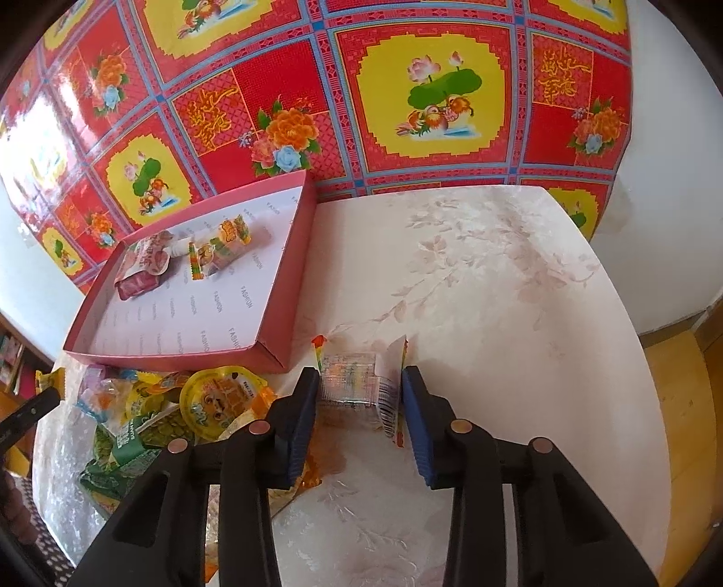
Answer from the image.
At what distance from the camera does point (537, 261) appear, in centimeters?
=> Point (537, 261) sits about 15.0 centimeters away.
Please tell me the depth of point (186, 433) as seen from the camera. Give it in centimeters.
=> The camera is 10.3 centimeters from point (186, 433).
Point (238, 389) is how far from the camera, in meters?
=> 0.126 meters from the camera.
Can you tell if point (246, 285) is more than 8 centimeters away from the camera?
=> yes
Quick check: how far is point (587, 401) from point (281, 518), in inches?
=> The distance is about 6.0 inches.
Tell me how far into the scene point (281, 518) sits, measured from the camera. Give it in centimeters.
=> Point (281, 518) sits about 9.5 centimeters away.
